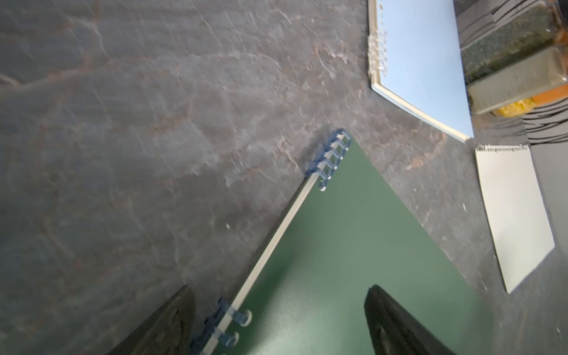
Input: Rotate the picture 270 degrees clockwise. Does the white spiral notepad located at (516, 221) end up above or below the light blue notebook located at (424, 61)? Answer in JSON.
Output: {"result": "above"}
Input: If the robot visits the white spiral notepad located at (516, 221) first and then the light blue notebook located at (424, 61), which way does it travel between them, left or right? Answer in JSON.
Output: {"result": "left"}
Input: With scissors working down from the picture's top, which of the white spiral notepad located at (516, 221) or the light blue notebook located at (424, 61) do they reach first? Answer in JSON.
Output: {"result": "the light blue notebook"}
